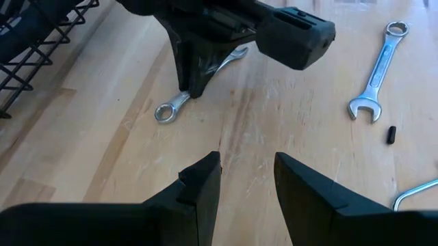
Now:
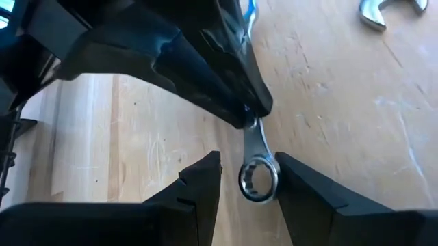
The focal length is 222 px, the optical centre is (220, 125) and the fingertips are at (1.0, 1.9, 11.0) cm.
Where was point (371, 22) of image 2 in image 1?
[351, 112]
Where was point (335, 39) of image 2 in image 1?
[330, 110]
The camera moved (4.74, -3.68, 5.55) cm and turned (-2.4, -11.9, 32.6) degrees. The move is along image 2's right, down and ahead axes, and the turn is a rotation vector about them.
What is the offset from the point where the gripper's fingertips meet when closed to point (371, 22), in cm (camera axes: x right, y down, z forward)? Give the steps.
Same point in image 1: (351, 112)
Lens distortion: small
With the camera's turn undone = (351, 112) rotated by (2.4, 11.9, -32.6) degrees = (385, 6)
Parallax in y = 6 - 22 = -16 px
Pixels from centre = 6 - 125 = -119 px
Depth = (focal length * move down - pixels from centre * move ahead) / parallax = (222 * (-3.68) - (-119) * 5.55) / (-16) = (-816.96 - (-660.45)) / (-16) = -156.51 / (-16) = 9.8 cm
Right of the camera = (x - centre x) * depth / focal length = (371 - 220) * 9.8 / 222 = 6.7 cm
Down from the camera = (y - centre y) * depth / focal length = (22 - 125) * 9.8 / 222 = -4.5 cm
From the fingertips = (right, down, depth) - fingertips = (6.7, -4.5, 9.8) - (1.0, 1.9, 11.0) = (5.7, -6.4, -1.2) cm
Between the fingers? no
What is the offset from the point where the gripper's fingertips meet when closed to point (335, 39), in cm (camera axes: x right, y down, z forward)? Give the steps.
Same point in image 1: (330, 110)
Lens distortion: small
With the camera's turn undone = (330, 110) rotated by (2.4, 11.9, -32.6) degrees = (360, 20)
Parallax in x = 360 - 335 = 25 px
Pixels from centre = 360 - 220 = 140 px
Depth = (focal length * move right - pixels from centre * move ahead) / parallax = (222 * 4.74 - 140 * 5.55) / 25 = (1052.28 - 777) / 25 = 275.28 / 25 = 11.0 cm
Right of the camera = (x - centre x) * depth / focal length = (335 - 220) * 11.0 / 222 = 5.7 cm
Down from the camera = (y - centre y) * depth / focal length = (39 - 125) * 11.0 / 222 = -4.3 cm
From the fingertips = (right, down, depth) - fingertips = (5.7, -4.3, 11.0) - (1.0, 1.9, 11.0) = (4.7, -6.2, 0.0) cm
Between the fingers? no
